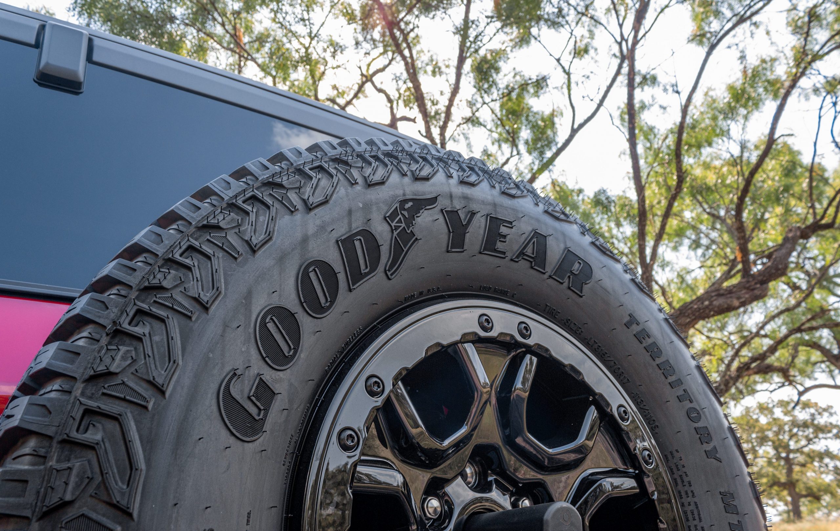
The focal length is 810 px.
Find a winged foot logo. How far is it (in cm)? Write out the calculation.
Position in the image: (405, 229)
Edges: (388, 277), (416, 197)
Span in pixels = √((416 − 388)² + (277 − 197)²) = 85 px
Real span ≈ 9.7 cm
Distance = focal length × real span ÷ span in pixels = 810 × 9.7 ÷ 85 = 92.4 cm
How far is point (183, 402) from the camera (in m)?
0.72
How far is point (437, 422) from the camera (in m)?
0.96
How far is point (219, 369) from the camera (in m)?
0.75
